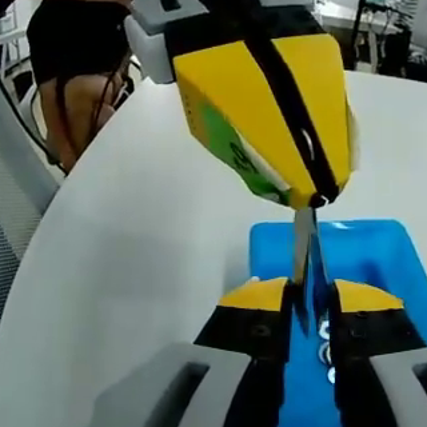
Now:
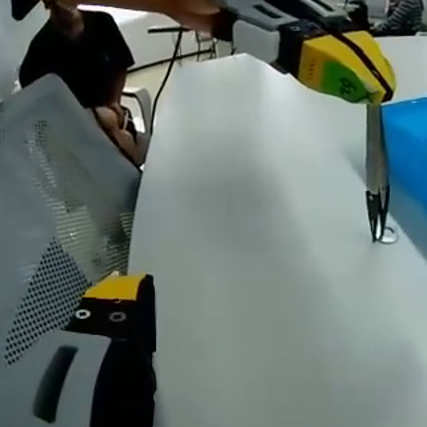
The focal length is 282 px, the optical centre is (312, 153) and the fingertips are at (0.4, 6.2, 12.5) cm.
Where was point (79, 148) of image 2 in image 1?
[5, 162]
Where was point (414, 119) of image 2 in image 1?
[339, 244]
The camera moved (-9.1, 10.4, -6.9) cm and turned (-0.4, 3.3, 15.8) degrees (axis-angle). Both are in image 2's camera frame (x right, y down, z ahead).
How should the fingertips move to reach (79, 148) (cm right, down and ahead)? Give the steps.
Match in image 1: (5, 162)
Lens distortion: too large to triangulate
Depth by eye ≈ 21.2 cm
Right of the camera ≈ -23.4 cm
Down from the camera ≈ -0.5 cm
Offset = (right, down, depth) − fingertips = (-23.4, -0.5, 21.2) − (0.4, 6.2, 12.5) = (-23.8, -6.7, 8.7) cm
Would closing now pinch that exact spot? no
